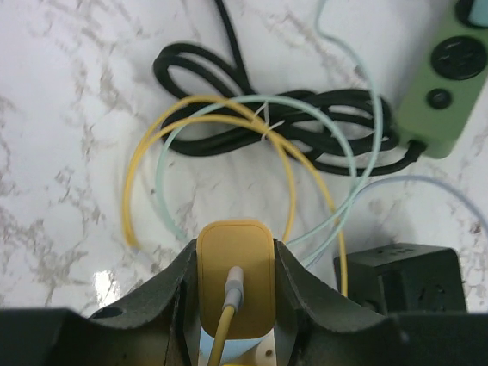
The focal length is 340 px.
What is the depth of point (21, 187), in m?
0.215
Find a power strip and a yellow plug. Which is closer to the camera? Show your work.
Power strip: pixel (445, 89), depth: about 23.9 cm
Yellow plug: pixel (229, 245), depth: about 12.8 cm
Depths: 12.8 < 23.9
Closer: yellow plug
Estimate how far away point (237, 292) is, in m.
0.116
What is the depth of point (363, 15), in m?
0.271
